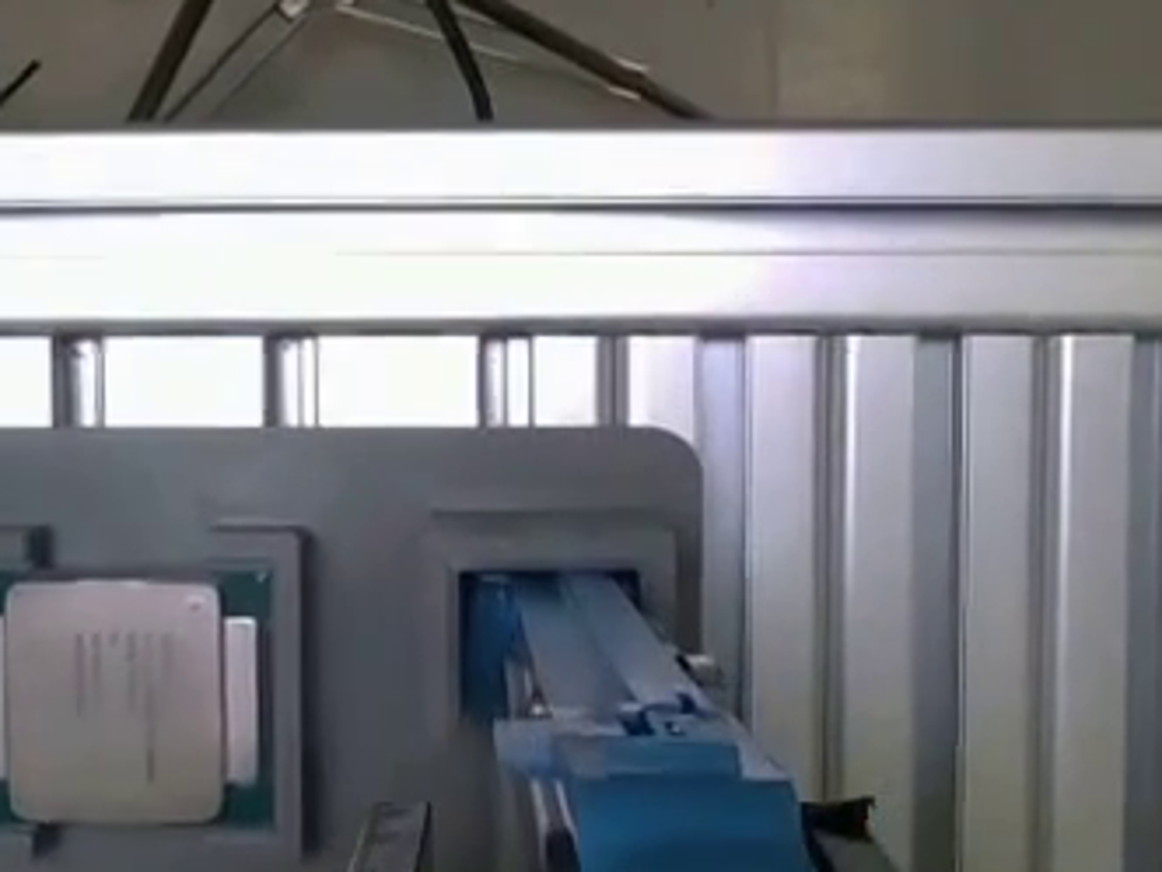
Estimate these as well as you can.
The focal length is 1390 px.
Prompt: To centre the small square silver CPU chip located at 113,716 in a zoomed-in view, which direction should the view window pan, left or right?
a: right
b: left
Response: b

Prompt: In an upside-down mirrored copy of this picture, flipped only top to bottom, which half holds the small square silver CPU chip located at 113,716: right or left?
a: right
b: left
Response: b

